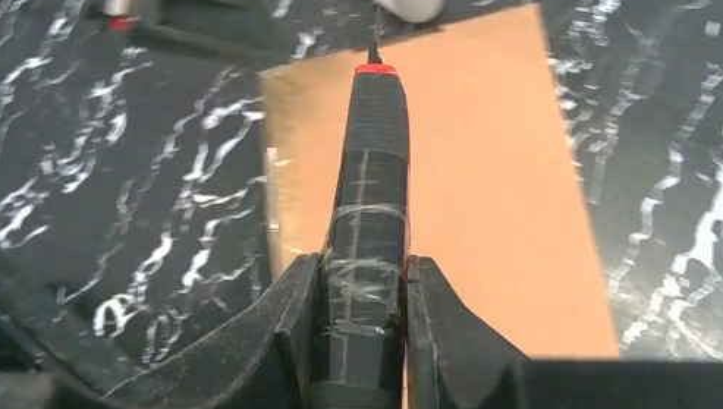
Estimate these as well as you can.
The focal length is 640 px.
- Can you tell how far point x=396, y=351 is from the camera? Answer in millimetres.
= 125
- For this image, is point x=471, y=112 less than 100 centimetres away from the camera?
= Yep
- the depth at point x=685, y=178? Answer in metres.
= 0.395
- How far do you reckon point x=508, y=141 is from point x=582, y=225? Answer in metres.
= 0.073
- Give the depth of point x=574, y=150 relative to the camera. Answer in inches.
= 16.5
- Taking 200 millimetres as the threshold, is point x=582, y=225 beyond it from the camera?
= Yep
